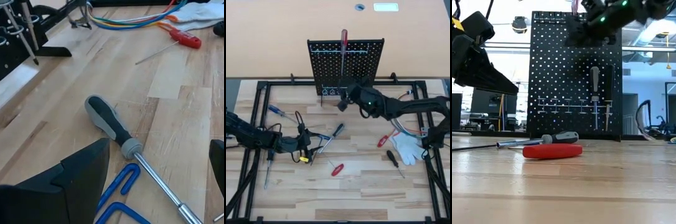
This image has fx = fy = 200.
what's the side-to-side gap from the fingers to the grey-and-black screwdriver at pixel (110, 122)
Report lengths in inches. Roughly 1.9 in left for the grey-and-black screwdriver at pixel (110, 122).
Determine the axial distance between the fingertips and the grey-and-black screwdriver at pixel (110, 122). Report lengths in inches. Approx. 4.8 in.
